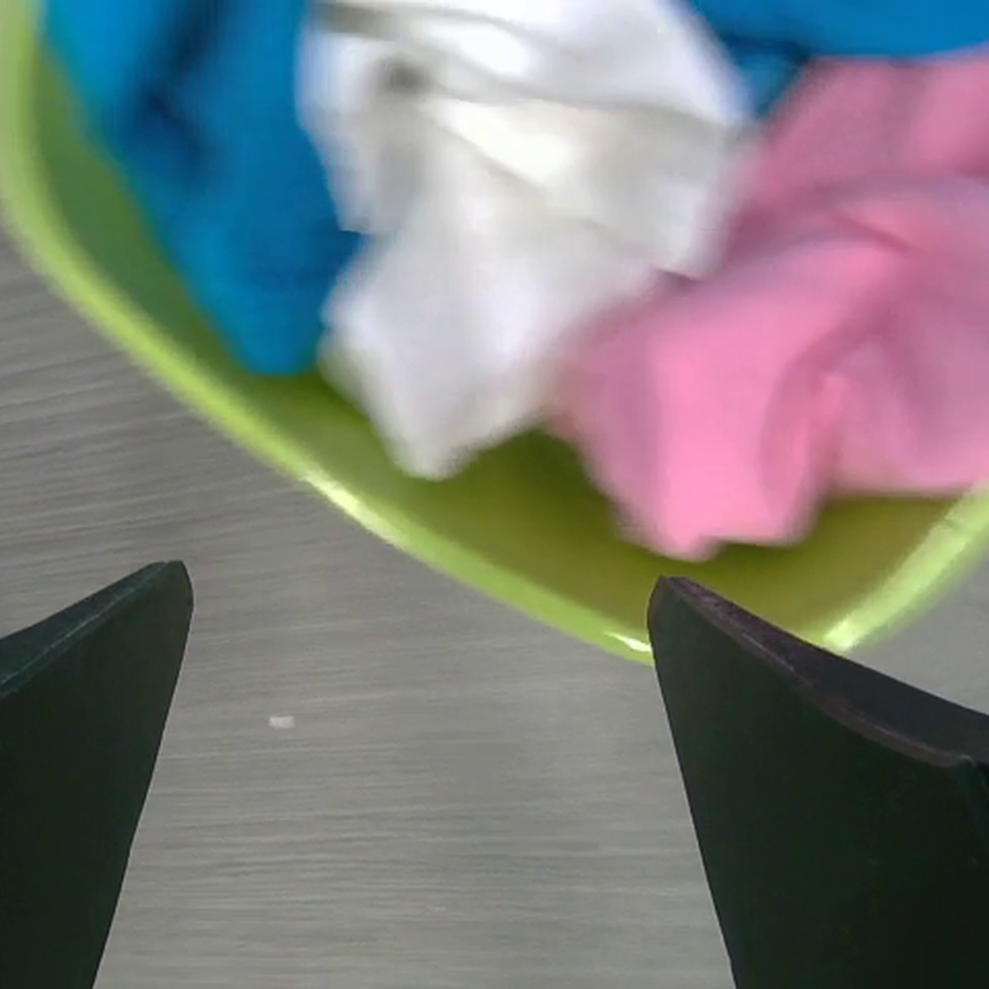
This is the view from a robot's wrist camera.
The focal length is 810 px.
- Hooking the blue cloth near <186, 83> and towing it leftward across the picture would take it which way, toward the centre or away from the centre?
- Away from the centre
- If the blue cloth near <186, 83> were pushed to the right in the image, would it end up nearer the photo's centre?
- Yes
